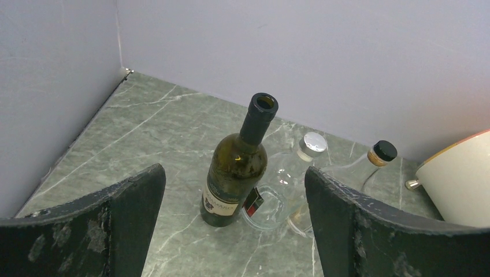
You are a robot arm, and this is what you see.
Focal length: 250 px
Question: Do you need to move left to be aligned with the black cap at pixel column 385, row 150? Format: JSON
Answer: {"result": false}

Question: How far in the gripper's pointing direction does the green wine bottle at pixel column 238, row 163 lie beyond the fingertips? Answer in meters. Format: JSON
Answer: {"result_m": 0.096}

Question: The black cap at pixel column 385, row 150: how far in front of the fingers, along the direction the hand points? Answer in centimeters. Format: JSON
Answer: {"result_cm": 11.2}

